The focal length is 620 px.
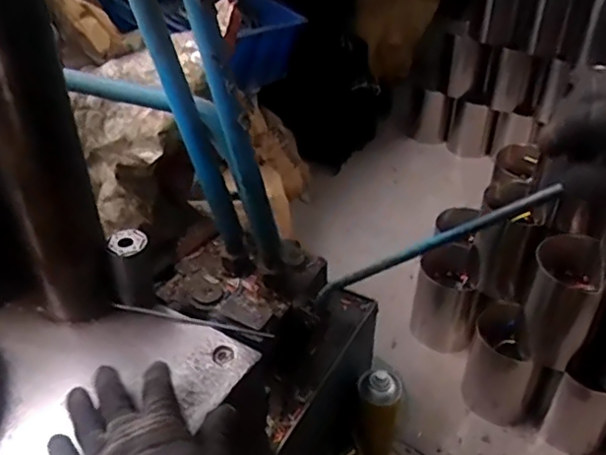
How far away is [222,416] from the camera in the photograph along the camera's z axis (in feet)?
1.553

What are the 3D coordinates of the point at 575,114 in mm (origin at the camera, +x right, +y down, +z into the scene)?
(173, -71, 388)

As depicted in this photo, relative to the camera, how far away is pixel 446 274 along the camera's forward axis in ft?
3.831

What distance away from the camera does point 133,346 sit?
578 millimetres

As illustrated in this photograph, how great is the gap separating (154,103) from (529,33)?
1.037m

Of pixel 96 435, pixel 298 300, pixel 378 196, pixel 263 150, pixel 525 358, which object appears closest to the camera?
pixel 96 435

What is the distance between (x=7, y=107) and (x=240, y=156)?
233 mm

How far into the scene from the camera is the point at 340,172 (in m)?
1.612

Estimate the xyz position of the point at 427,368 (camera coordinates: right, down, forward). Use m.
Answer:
(0.224, 0.253, 1.107)

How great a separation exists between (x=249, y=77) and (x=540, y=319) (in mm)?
795

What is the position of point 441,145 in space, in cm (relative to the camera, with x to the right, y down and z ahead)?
(38.6, -22.9, 172.0)

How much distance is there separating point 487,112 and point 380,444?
93.9 cm

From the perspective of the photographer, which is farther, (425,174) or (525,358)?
(425,174)

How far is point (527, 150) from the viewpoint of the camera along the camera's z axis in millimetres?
1097

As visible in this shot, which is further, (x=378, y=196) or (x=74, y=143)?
(x=378, y=196)

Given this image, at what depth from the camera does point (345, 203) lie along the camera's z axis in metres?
1.485

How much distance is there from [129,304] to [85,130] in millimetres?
329

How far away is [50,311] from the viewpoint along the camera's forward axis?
1.964 feet

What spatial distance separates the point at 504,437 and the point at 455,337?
0.201m

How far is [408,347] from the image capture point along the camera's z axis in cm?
113.9

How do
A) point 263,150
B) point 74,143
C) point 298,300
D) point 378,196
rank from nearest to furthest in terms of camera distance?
point 74,143 → point 298,300 → point 263,150 → point 378,196

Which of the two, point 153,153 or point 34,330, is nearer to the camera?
point 34,330

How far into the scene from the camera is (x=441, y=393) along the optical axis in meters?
1.080
